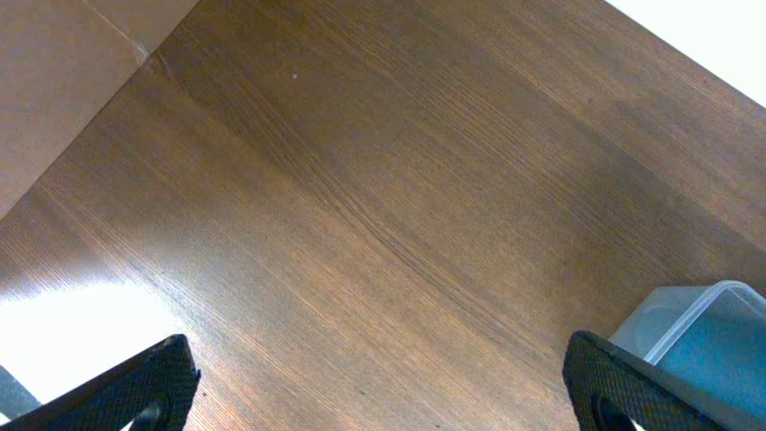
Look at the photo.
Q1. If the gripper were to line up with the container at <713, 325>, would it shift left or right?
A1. Right.

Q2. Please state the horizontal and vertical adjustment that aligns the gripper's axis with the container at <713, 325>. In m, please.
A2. 0.319 m right, 0.186 m down.

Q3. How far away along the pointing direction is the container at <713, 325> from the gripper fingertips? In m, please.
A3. 0.219 m.

